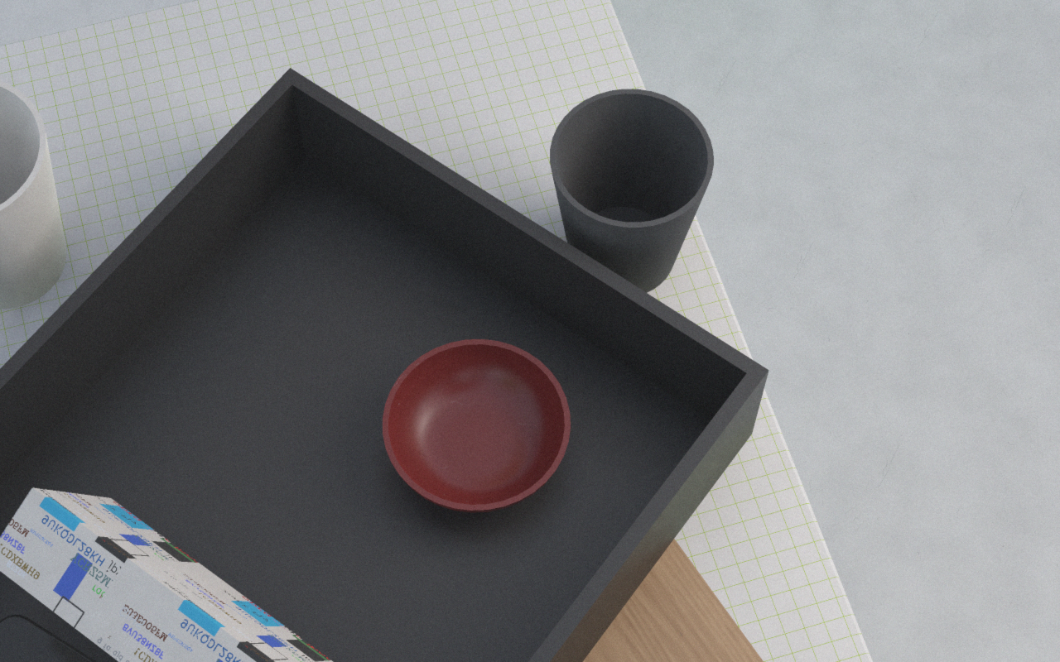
1. Need to know the nearer one: the cup at (630, 180) or pixel (734, 296).
cup at (630, 180)
2. I want to know how far the bowl at (476, 425) is from the camera. (Unit: cm) Roughly is fine. Leave out the unit.
97
3. Distance from the bowl at (476, 425) to the cup at (630, 180), in cm? Roughly is fine. Leave out the unit.
16
